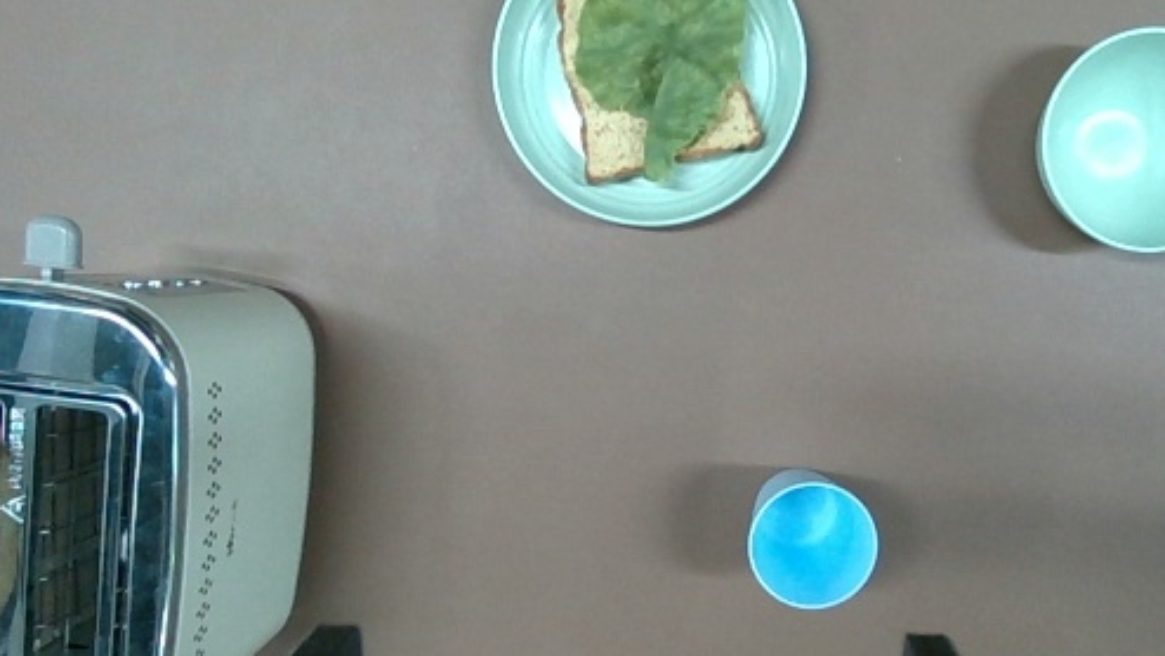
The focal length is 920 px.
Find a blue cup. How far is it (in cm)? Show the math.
Position in the image: (812, 539)
Endpoints: (748, 539), (878, 539)
Size in pixels = 878 − 748 = 130 px
Real size ≈ 8.5 cm
Depth = focal length × real size / size in pixels = 920 × 8.5 / 130 = 60.2 cm
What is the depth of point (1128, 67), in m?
0.574
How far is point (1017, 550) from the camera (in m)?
0.630
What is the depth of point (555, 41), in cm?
58.7
